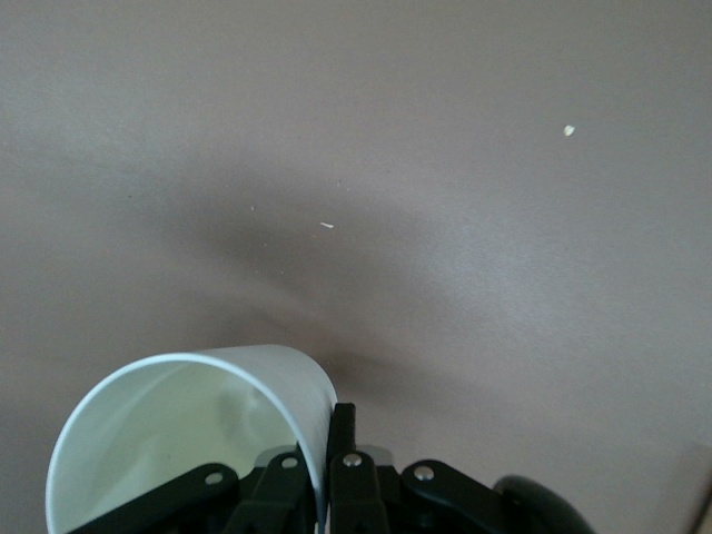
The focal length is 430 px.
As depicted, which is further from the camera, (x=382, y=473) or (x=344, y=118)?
(x=344, y=118)

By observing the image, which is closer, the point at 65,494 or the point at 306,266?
the point at 65,494

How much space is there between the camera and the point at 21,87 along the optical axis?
0.221m

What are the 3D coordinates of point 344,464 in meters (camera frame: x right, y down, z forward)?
(-0.004, 0.052, 0.115)

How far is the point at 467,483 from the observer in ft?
0.344

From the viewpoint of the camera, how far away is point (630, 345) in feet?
0.688

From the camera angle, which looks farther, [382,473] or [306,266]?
[306,266]

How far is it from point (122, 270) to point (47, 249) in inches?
1.67

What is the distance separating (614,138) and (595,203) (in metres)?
0.032

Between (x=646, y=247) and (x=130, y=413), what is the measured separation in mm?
233

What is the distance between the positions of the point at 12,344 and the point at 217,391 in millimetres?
127

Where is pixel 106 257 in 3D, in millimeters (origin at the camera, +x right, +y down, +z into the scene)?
(-131, -6, 222)

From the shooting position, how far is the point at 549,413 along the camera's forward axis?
0.698 ft

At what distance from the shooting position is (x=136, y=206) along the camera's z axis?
0.721ft

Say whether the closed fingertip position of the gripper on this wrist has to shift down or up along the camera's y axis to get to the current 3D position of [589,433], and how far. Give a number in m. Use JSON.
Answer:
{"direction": "down", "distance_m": 0.022}

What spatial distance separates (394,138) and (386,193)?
2.7 centimetres

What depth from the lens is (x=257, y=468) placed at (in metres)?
0.122

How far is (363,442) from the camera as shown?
0.218 meters

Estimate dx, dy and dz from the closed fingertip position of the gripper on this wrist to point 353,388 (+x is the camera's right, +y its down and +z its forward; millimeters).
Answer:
(8, 1, 54)

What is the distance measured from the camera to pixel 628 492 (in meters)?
0.212

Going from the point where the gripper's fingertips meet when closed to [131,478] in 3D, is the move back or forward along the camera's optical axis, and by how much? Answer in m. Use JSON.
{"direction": "back", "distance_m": 0.022}

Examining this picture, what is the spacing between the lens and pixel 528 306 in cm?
21.1

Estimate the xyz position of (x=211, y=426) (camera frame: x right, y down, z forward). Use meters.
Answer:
(-0.063, 0.068, 0.184)

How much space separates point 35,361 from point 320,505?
0.198m

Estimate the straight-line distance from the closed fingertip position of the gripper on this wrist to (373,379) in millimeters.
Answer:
56
